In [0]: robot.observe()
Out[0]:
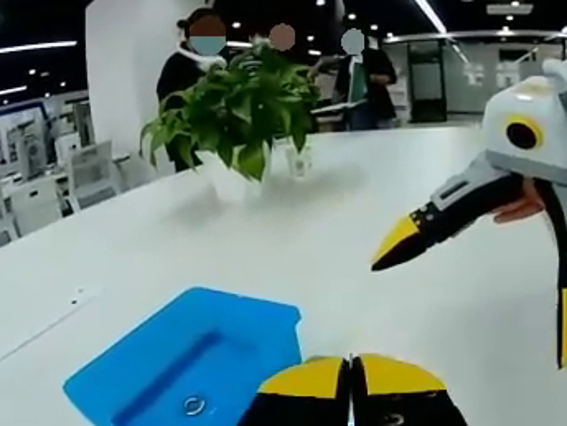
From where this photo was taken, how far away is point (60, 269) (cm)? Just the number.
54.6
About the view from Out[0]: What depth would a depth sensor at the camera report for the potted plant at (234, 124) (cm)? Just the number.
66.5
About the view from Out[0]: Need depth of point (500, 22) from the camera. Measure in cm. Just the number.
412.1
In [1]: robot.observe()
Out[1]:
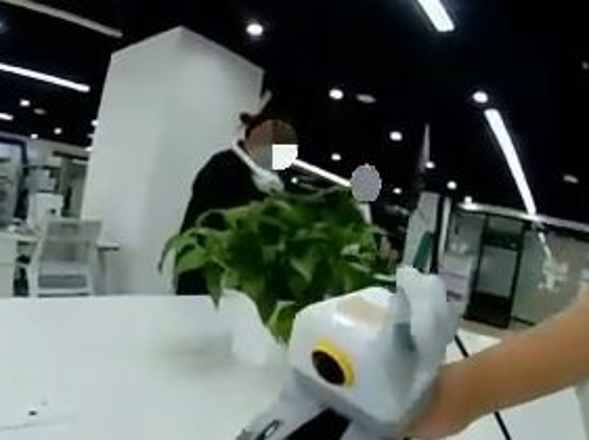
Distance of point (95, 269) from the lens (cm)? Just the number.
285.3
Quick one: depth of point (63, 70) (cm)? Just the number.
447.5
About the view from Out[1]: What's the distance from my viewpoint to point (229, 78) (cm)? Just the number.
372.8
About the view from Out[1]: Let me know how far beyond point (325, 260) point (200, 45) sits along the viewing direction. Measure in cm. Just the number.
272.6
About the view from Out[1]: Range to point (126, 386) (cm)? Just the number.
54.6
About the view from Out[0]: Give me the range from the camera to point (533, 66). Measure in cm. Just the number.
405.6
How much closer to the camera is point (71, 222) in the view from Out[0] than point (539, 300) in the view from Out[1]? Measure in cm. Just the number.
389.7
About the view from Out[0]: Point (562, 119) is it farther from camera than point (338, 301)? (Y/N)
N.
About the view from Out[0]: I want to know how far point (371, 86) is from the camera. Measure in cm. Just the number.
200.0
